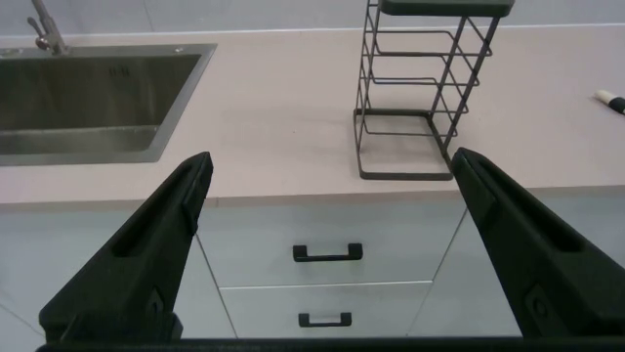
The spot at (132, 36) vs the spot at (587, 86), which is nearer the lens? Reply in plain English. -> Looks like the spot at (587, 86).
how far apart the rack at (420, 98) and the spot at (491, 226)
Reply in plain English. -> Approximately 0.483 m.
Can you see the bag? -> No.
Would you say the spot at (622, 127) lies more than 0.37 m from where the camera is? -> Yes.
